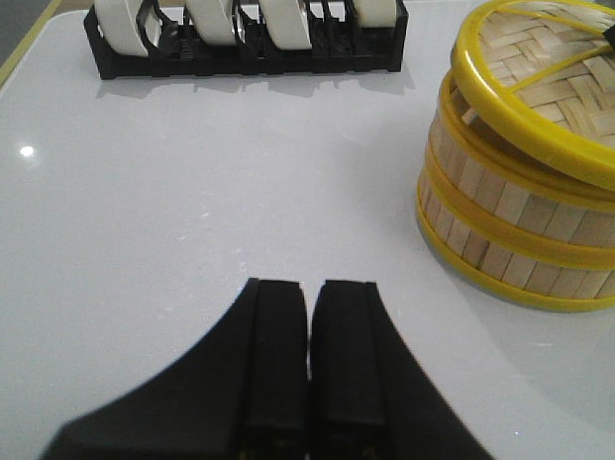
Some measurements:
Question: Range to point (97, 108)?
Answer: approximately 59.9 cm

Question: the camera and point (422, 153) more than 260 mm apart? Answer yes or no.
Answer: yes

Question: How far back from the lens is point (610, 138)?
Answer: approximately 31.3 cm

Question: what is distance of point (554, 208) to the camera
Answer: approximately 32.8 cm

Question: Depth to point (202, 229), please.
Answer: approximately 46.1 cm

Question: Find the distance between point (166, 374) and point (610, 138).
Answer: approximately 33.2 cm

